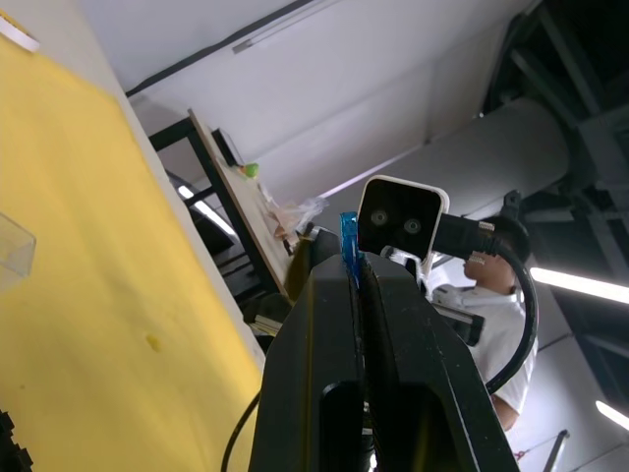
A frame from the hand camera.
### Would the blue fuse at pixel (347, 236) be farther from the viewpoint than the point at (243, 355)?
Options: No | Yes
No

